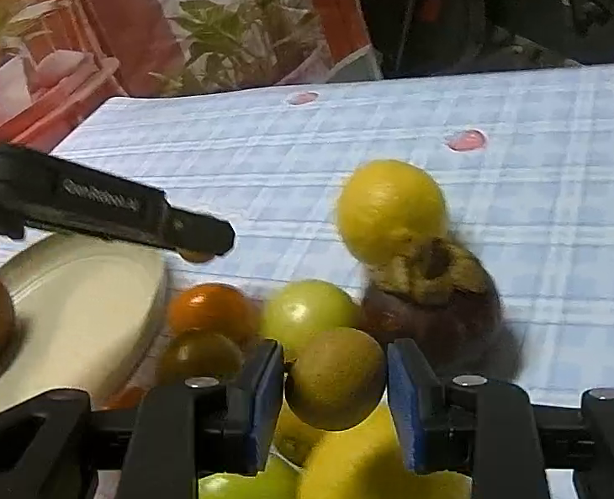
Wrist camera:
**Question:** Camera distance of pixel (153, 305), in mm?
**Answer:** about 331 millimeters

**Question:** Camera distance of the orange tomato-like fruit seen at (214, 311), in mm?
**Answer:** about 302 millimeters

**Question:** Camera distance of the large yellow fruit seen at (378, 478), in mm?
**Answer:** about 183 millimeters

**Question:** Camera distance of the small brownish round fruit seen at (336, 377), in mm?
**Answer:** about 134 millimeters

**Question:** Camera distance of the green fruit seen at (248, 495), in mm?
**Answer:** about 215 millimeters

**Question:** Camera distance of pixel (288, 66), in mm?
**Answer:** about 1173 millimeters

